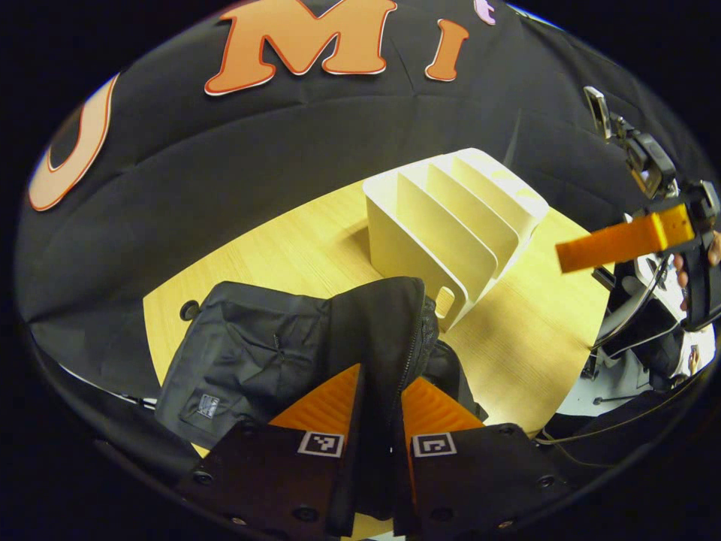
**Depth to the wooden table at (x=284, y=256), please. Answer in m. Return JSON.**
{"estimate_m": 0.523}

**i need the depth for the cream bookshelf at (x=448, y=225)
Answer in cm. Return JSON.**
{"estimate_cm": 36.3}

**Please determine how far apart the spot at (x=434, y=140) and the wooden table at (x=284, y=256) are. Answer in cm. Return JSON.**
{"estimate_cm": 57.5}

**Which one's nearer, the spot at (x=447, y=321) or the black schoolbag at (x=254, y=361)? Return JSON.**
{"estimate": "black schoolbag at (x=254, y=361)"}

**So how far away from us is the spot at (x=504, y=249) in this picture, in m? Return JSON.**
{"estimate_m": 0.400}

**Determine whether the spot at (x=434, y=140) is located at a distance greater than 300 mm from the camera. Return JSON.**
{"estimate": true}

